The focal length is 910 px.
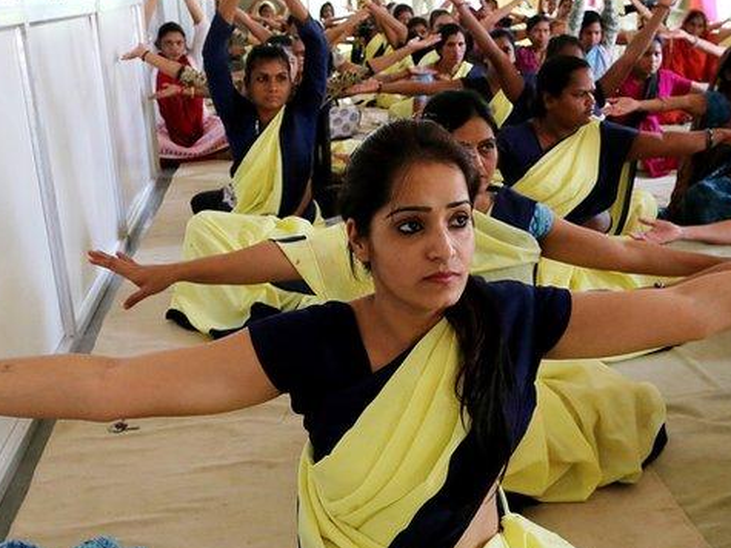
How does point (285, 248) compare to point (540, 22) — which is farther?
point (540, 22)

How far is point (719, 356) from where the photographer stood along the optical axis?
2.93 metres

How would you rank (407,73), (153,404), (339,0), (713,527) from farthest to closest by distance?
(339,0)
(407,73)
(713,527)
(153,404)

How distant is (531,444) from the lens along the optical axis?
206 cm

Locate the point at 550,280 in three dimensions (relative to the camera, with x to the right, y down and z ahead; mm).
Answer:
(619, 23, 3013)

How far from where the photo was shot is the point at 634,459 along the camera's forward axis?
218 cm

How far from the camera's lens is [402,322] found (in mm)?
1316

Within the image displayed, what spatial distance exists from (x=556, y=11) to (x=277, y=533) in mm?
7548

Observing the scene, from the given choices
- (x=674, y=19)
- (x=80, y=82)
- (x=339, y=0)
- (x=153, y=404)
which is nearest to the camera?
(x=153, y=404)

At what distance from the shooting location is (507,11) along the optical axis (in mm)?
6442

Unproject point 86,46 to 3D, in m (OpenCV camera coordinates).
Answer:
(-1.12, -0.93, 3.93)

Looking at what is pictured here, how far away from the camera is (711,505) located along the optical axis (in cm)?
208

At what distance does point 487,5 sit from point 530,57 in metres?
2.48

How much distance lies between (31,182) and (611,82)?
8.38 feet

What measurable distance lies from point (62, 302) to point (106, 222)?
0.95 m

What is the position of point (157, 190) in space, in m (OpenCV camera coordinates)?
(-1.26, -0.51, 5.84)

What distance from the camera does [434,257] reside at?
123 cm

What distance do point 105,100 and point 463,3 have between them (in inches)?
70.4

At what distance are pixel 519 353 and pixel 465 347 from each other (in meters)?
0.09

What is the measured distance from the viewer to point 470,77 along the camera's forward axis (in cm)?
537

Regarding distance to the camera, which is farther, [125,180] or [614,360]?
[125,180]

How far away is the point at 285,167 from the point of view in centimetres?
350

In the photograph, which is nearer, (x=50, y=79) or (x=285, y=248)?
(x=285, y=248)
